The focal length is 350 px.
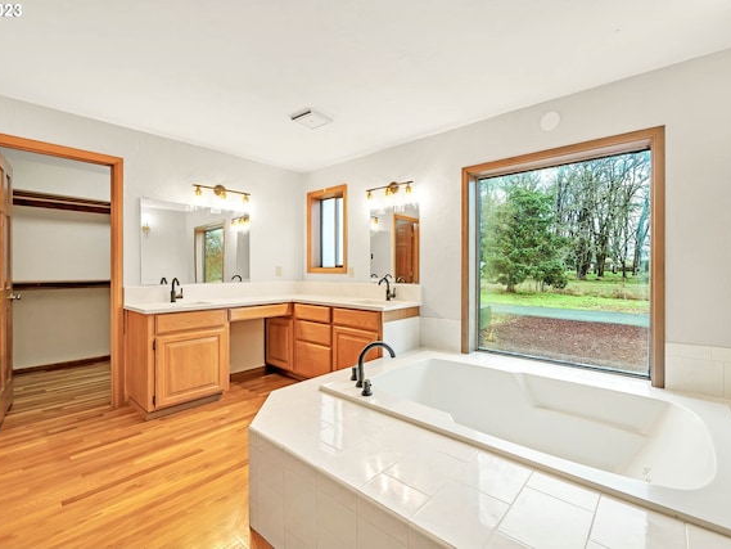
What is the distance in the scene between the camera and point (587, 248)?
2524mm

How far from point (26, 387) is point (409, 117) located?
14.2 feet

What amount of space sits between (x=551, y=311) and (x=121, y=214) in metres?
3.59

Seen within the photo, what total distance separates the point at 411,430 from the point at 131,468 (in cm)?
171

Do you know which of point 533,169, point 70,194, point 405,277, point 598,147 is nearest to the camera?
point 598,147

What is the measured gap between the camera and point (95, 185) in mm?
4238

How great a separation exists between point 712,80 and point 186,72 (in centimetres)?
306

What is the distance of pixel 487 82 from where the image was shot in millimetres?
2280

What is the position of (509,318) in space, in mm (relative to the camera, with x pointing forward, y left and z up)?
(2929, -1212, -366)

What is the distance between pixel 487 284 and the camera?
3.05 metres

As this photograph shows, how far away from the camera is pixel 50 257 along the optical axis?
4.11m

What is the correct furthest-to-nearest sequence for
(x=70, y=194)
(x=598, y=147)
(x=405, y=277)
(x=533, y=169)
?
(x=70, y=194) → (x=405, y=277) → (x=533, y=169) → (x=598, y=147)

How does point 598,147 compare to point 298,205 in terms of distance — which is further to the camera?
point 298,205

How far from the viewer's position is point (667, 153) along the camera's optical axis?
6.73 feet

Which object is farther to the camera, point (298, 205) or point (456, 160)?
point (298, 205)

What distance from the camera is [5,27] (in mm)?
1818

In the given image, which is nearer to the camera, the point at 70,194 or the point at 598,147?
the point at 598,147

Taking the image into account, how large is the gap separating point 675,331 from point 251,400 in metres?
3.16

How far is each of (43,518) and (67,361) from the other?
10.5 feet

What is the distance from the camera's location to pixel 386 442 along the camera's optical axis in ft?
4.60

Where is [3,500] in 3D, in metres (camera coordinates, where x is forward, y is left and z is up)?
(1.80, 1.79, -1.12)

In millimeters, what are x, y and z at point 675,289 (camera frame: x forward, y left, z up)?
(2045, -1842, -91)

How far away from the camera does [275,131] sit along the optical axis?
3.14 m
